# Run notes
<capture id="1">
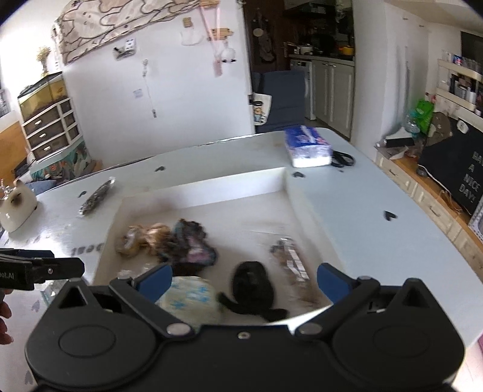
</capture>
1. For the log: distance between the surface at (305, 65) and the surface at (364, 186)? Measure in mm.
2705 millimeters.
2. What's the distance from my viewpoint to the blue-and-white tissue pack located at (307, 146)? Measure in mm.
465 millimeters.
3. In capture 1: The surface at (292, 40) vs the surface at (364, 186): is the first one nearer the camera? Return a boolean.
False
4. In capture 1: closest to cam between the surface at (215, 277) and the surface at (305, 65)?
The surface at (215, 277).
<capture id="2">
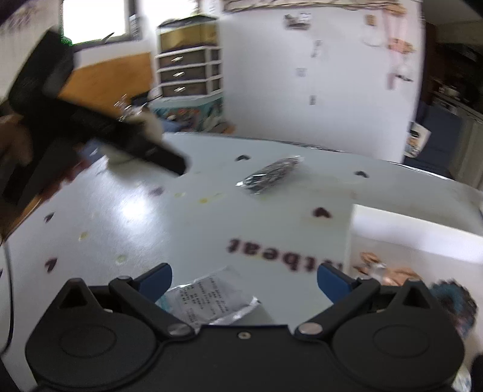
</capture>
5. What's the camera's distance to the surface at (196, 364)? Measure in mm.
43 millimeters.
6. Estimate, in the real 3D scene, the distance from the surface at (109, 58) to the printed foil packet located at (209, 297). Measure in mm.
1445 millimeters.
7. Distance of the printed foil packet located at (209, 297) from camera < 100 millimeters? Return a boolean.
False
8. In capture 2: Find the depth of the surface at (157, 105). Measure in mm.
1128 millimeters.
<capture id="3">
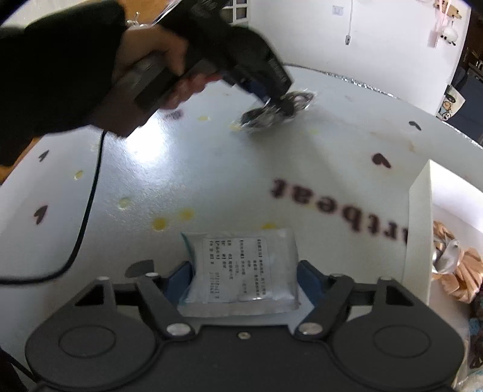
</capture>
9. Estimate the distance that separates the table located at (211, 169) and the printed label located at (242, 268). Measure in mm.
141 millimeters.
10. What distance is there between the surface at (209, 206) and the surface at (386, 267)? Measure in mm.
177 millimeters.
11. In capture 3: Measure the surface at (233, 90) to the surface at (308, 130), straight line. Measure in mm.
160 millimeters.
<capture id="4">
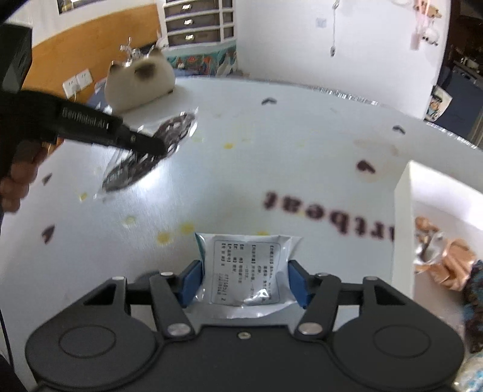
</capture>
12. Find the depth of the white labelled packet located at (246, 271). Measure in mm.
125 millimeters.
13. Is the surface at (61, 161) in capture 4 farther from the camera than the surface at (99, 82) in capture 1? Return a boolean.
False
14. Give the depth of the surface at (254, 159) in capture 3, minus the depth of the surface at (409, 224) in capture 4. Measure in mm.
79 millimeters.
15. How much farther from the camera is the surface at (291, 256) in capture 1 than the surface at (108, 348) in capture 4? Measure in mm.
255 millimeters.
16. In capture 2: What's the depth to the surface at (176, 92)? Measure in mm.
1120 millimeters.
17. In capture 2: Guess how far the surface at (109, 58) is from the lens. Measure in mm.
929 millimeters.
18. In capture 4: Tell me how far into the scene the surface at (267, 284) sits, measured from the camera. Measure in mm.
123 millimeters.
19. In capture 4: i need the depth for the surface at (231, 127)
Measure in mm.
352 millimeters.
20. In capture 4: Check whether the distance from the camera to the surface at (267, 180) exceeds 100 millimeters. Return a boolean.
True
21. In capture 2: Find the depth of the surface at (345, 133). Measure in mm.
1180 millimeters.
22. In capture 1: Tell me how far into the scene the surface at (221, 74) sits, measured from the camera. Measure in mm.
1178 millimeters.
